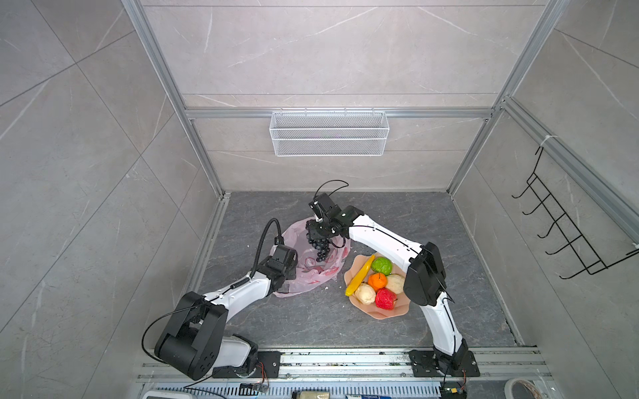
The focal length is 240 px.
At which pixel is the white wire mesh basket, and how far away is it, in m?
(306, 127), 0.938 m
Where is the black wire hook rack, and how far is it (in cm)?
(592, 262), 59.4 cm
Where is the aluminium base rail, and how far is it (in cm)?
(520, 373), 75.0 cm
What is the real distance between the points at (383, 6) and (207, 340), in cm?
94.5
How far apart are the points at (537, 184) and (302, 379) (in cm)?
95.2
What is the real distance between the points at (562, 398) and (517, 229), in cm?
50.5
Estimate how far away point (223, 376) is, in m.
0.725
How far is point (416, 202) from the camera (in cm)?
119.2
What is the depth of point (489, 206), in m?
1.004
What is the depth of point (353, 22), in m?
0.725
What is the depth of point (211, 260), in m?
0.988
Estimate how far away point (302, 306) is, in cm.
86.9
